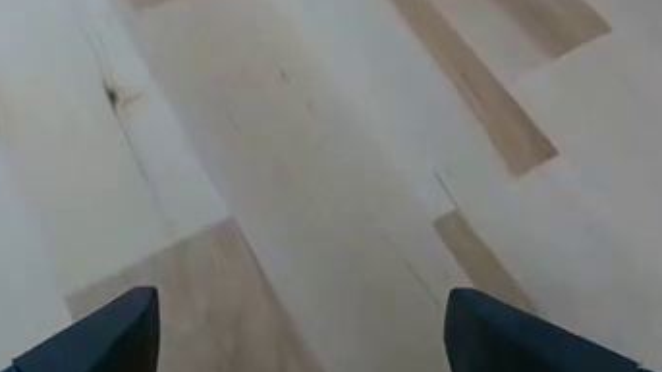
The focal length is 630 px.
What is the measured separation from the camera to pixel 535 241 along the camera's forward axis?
0.169 m

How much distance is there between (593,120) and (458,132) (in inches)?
1.56

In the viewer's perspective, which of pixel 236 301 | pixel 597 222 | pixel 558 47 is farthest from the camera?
pixel 558 47

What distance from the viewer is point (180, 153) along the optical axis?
0.167 m

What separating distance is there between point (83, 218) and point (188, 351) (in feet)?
0.146

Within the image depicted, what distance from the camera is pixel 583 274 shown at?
16.7cm

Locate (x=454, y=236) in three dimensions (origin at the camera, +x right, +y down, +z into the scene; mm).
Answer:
(31, 13, 167)

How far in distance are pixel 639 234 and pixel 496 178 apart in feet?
0.127

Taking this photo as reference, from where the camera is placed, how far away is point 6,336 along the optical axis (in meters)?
0.138

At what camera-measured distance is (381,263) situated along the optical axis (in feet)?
0.526

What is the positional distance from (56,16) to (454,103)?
0.122 m

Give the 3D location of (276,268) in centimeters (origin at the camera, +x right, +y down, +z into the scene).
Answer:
(-1.4, 2.1, 15.6)

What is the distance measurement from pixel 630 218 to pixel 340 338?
0.279 ft

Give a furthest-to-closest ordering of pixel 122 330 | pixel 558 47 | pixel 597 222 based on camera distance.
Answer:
pixel 558 47 > pixel 597 222 > pixel 122 330

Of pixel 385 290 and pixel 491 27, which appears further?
pixel 491 27

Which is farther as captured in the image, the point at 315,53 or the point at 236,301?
the point at 315,53

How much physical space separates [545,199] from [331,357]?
0.073m

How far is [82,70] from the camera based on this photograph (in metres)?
0.176

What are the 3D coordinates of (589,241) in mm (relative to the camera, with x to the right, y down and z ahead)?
(66, 15, 171)

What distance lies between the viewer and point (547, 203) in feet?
0.573

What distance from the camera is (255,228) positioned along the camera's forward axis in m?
0.160

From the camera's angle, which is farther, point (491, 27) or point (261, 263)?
point (491, 27)

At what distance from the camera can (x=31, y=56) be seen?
0.175 metres
